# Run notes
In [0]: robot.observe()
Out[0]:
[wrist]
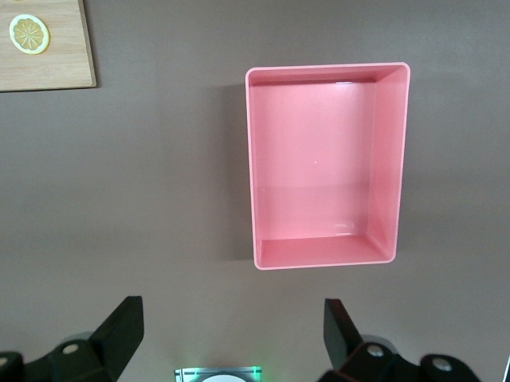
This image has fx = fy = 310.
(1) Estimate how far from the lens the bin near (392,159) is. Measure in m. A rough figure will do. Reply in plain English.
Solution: The bin near (392,159) sits about 0.50 m away.
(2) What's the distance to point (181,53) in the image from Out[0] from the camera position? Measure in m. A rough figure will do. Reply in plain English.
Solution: 0.52 m or so.
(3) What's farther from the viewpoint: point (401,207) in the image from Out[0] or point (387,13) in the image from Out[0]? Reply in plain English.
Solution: The farther one is point (401,207) in the image from Out[0].
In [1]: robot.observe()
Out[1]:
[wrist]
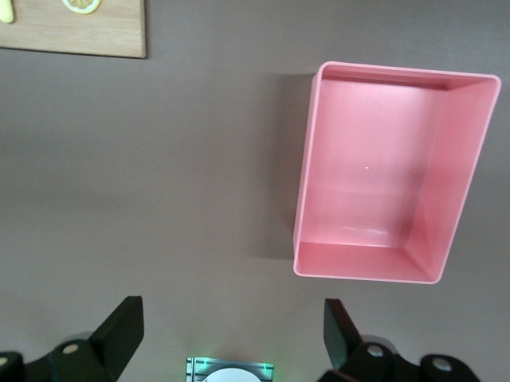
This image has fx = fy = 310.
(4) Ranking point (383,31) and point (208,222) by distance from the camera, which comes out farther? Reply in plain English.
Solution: Point (208,222) is more distant.
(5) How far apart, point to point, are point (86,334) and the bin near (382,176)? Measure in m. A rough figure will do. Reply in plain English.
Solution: Around 0.69 m, point to point.
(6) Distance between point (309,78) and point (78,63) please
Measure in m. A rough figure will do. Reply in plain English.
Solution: I get 0.37 m.
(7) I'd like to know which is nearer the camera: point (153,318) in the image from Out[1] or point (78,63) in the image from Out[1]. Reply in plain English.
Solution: The closer one is point (78,63) in the image from Out[1].
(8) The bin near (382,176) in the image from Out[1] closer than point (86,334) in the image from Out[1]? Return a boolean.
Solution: True
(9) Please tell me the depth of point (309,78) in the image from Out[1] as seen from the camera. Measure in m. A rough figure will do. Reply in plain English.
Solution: Around 0.49 m.
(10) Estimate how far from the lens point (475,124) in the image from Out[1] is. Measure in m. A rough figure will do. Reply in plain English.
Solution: Around 0.43 m.
